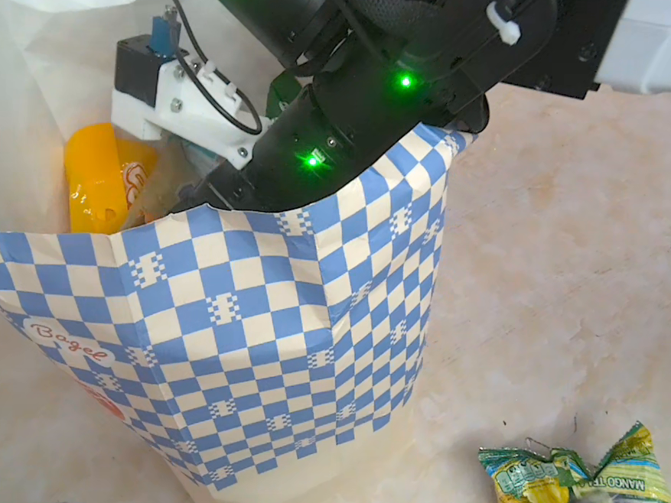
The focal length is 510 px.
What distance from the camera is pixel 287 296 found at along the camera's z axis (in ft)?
0.651

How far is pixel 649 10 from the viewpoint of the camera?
0.551 ft

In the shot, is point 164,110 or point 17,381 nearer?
point 164,110

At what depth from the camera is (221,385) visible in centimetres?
21.2

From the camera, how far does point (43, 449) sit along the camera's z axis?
1.288ft

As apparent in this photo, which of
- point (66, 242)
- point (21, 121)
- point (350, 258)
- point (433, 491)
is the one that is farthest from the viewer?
point (433, 491)

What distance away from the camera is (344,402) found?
26.2 centimetres

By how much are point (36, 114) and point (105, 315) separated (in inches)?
9.25

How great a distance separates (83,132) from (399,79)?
0.270 meters

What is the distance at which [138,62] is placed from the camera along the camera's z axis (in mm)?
274

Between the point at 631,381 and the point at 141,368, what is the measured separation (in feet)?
1.334

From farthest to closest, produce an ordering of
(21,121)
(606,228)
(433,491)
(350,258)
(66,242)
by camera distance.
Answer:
(606,228) > (433,491) > (21,121) > (350,258) > (66,242)

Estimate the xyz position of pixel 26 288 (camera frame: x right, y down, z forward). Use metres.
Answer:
(-0.108, 0.012, 0.176)

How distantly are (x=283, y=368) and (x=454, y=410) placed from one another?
9.64 inches

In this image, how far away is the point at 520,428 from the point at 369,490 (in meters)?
0.129

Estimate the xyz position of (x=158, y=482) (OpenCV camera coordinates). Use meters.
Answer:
(-0.132, 0.160, 0.380)

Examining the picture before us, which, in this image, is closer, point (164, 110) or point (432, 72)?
point (432, 72)

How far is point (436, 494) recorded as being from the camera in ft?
1.249

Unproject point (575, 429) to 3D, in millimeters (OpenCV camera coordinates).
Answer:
(187, 130, 412)

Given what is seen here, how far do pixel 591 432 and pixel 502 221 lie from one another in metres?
0.214

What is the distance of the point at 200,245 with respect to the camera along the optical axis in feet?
0.584

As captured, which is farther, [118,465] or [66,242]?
[118,465]

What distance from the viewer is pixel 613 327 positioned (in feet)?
1.541
